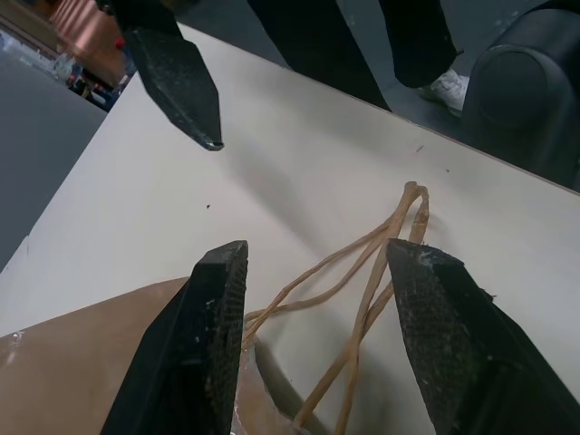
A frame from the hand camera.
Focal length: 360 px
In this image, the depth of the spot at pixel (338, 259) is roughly 185 millimetres.
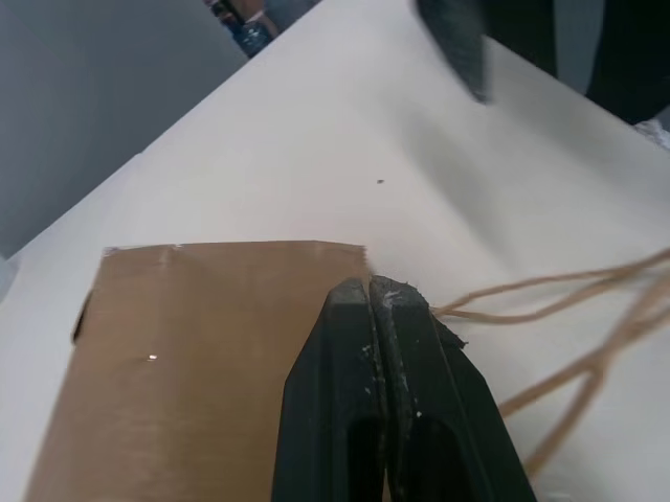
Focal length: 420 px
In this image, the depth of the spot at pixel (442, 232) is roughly 222 millimetres.
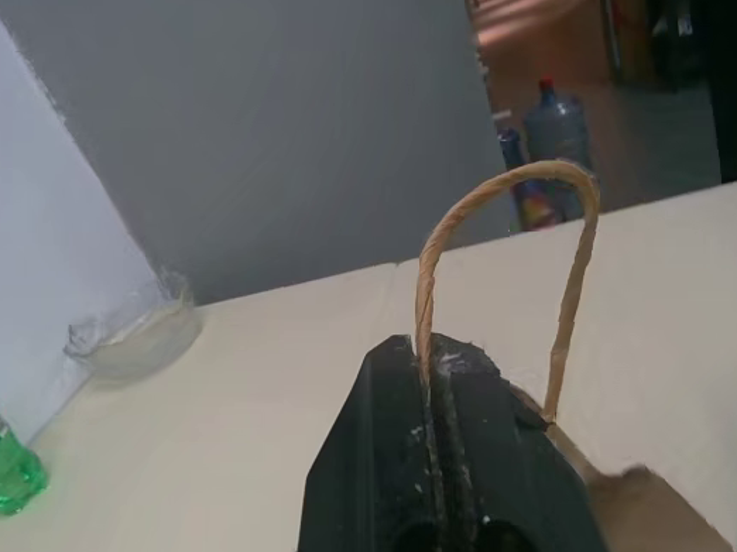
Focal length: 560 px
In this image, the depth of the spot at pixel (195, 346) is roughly 697 millimetres.
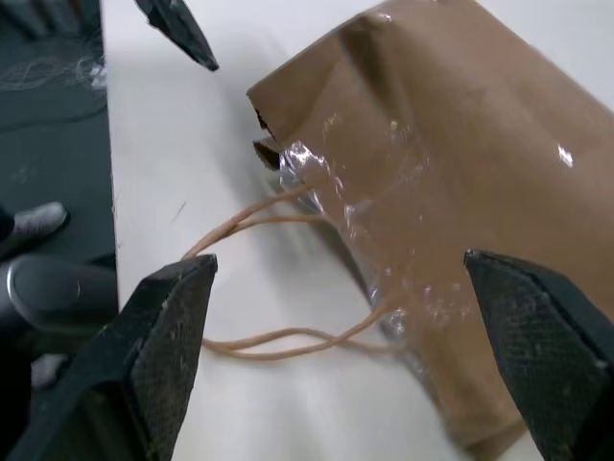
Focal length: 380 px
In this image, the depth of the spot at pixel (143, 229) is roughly 258 millimetres.
